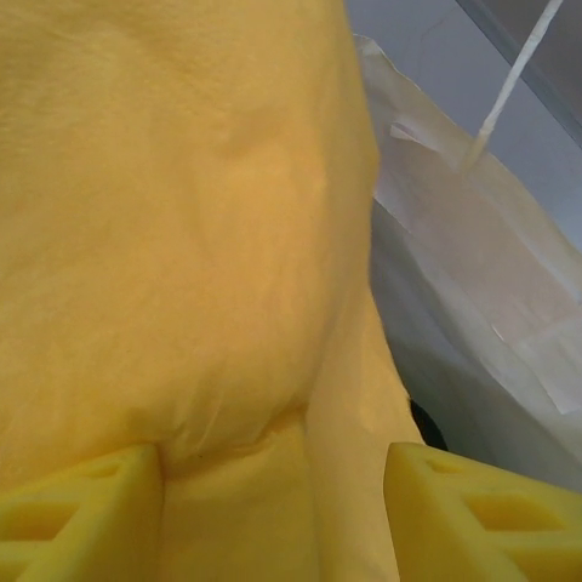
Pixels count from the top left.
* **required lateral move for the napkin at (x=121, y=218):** left
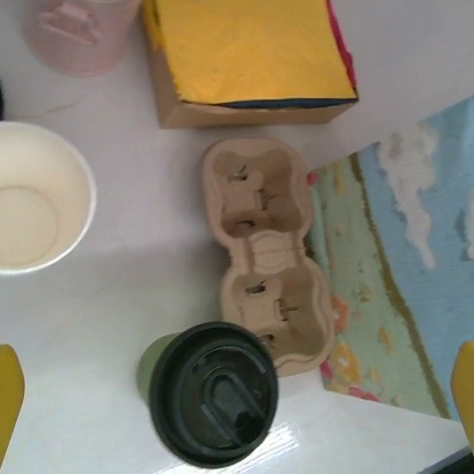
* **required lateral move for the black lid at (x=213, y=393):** left
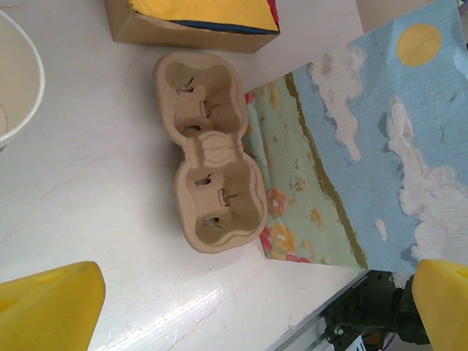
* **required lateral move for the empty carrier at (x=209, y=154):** left
